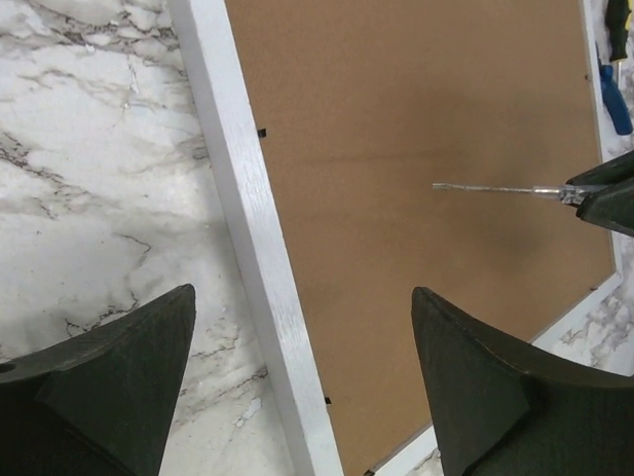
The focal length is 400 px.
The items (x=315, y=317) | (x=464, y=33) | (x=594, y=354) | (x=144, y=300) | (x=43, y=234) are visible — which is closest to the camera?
(x=43, y=234)

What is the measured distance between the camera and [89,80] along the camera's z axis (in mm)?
183

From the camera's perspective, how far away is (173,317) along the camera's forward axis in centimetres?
12.7

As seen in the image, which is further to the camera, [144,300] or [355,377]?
[355,377]

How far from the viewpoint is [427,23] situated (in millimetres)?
283

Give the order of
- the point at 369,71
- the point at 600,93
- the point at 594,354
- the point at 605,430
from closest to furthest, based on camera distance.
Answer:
the point at 605,430
the point at 369,71
the point at 600,93
the point at 594,354

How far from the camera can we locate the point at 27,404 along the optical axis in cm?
6.4

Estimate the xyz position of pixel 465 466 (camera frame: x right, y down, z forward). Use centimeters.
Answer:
(3.5, 5.4, 9.4)

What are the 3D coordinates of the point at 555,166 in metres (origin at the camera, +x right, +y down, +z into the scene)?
(0.231, -0.070, 0.386)

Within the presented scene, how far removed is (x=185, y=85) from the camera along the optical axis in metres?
0.21

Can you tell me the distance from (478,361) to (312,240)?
0.15m

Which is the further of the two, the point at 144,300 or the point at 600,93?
the point at 600,93

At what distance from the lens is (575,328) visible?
1.472 ft

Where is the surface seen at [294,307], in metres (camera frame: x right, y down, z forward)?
(-0.012, 0.037, 0.213)

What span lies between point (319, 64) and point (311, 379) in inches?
6.94

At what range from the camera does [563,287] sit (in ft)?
1.28

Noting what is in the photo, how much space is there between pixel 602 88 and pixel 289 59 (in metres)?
0.41

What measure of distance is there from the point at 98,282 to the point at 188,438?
0.09 meters

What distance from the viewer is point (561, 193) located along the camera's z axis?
196mm

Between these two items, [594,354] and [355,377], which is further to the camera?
[594,354]

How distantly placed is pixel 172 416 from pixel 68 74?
0.501ft

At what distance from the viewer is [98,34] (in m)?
0.18
